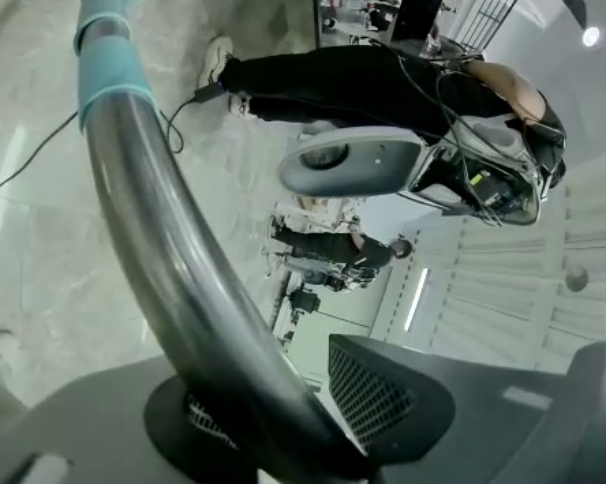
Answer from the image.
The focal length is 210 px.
Operator: Quick one: depth of pixel (x=350, y=322) (feet)?
Robot: 15.8
Operator: How far into the scene is pixel (x=265, y=164), counting from the camera (feet)?
Robot: 5.4
Operator: Looking at this photo, what's the depth of pixel (x=384, y=250) (feet)?
Robot: 8.1
Operator: Find the distance between pixel (x=367, y=271) and the camera. Measure in feet.
Robot: 8.5
Operator: Which is nearer in depth, pixel (x=269, y=227) or pixel (x=275, y=168)?
Robot: pixel (x=275, y=168)
